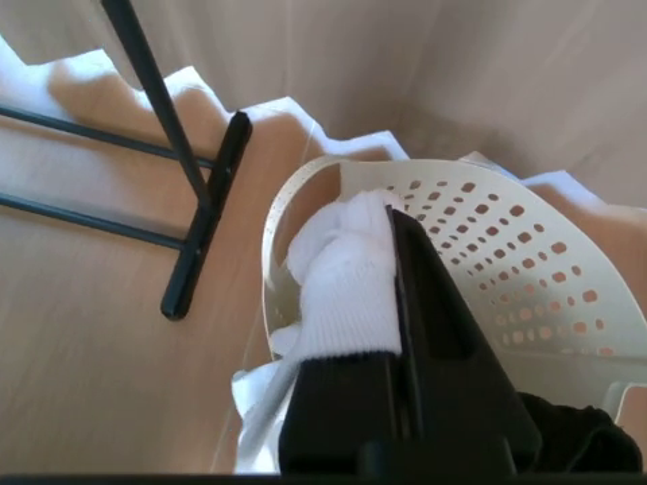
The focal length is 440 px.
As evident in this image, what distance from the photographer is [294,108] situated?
2.896 ft

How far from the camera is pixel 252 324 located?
0.759m

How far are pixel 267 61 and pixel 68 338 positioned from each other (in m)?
0.566

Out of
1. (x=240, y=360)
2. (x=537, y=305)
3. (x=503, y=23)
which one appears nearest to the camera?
(x=503, y=23)

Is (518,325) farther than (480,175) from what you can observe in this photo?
Yes

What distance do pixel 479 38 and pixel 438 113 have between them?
0.168 metres

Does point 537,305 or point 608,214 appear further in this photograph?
point 608,214

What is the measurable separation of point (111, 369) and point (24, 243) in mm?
273

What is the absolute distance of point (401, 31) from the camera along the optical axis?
589 millimetres

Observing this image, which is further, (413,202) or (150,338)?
(150,338)

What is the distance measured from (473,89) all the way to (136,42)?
0.438 meters

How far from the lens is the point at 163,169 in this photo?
0.838 metres

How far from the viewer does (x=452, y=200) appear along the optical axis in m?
0.579

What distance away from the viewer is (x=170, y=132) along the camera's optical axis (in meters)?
0.552

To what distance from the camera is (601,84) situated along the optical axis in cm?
56.5

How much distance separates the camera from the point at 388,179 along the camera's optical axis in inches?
20.48

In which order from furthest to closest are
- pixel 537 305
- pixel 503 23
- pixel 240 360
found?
pixel 240 360 → pixel 537 305 → pixel 503 23

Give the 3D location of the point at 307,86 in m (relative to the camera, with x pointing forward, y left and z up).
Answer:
(0.781, 0.026, 0.276)

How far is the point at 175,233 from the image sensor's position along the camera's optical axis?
0.800 m

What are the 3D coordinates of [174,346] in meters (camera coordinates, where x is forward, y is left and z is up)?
(0.741, 0.245, -0.174)

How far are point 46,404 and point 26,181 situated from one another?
0.394 m

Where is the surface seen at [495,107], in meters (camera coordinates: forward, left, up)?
(0.653, -0.263, 0.207)

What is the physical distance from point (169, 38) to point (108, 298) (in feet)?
1.511
